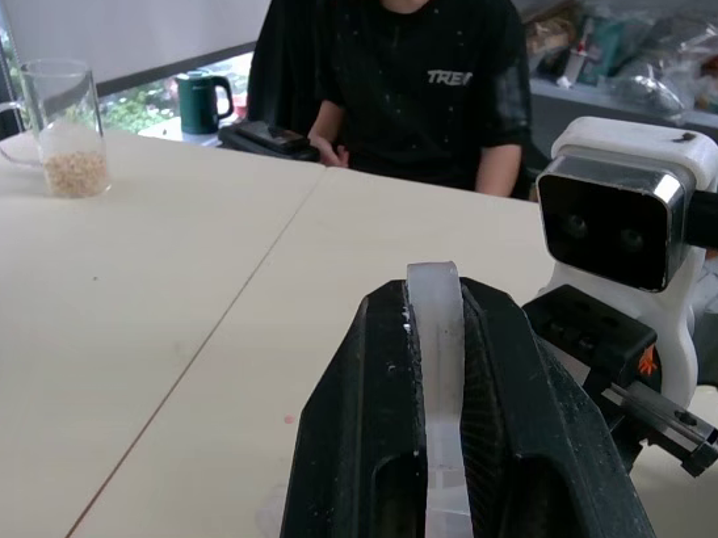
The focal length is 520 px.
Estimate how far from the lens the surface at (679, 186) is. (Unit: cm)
13.3 centimetres
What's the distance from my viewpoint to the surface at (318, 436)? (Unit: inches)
2.6 inches
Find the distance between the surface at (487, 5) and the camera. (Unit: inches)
33.5 inches
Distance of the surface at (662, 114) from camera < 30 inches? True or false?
False
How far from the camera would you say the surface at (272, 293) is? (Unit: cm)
41.4 centimetres
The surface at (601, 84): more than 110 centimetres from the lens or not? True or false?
True
